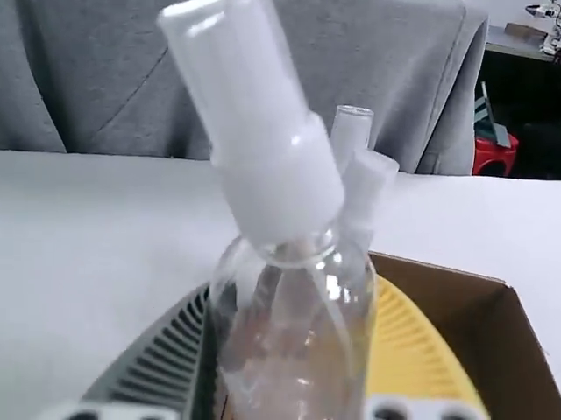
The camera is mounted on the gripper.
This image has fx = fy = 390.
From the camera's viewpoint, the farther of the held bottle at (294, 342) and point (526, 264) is point (526, 264).
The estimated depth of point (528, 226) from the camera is 42.4 cm.
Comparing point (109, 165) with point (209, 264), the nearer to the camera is point (209, 264).
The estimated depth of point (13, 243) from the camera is 27.7 cm.
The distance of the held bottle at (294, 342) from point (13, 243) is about 26.3 cm.
